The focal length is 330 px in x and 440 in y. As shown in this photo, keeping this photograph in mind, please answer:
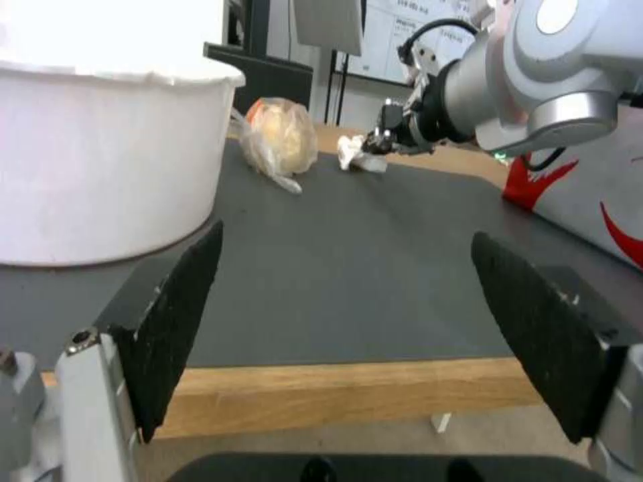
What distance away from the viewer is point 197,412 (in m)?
0.154

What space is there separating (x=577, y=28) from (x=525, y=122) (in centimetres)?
6.1

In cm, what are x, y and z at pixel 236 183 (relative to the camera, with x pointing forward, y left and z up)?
(34.7, 9.0, 4.8)

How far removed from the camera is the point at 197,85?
192mm

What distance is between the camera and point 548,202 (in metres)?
0.459

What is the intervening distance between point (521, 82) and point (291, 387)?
23.9cm

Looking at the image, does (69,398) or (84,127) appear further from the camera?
(84,127)

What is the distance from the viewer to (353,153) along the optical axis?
46.4 cm

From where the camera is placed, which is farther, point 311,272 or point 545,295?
point 311,272

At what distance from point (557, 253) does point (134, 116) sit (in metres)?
0.431

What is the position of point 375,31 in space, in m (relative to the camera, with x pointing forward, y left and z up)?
(2.766, -0.464, 1.355)

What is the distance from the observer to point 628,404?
6.7 cm

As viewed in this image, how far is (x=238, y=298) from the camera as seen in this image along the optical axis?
0.205m

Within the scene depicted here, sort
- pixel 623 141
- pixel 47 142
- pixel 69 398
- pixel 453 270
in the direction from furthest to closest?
pixel 623 141 > pixel 453 270 > pixel 47 142 > pixel 69 398

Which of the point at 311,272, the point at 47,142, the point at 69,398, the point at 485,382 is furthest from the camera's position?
the point at 311,272

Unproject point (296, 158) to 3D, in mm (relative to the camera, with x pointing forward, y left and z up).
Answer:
(382, 29, 74)

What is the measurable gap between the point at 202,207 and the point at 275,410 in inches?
5.33

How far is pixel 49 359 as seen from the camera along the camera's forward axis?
0.145 metres

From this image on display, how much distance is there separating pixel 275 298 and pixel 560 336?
15.9 cm

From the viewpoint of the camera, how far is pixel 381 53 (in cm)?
282.4

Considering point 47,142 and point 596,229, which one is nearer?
point 47,142

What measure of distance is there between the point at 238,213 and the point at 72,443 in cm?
24.6

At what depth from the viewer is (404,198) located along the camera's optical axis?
42.6cm
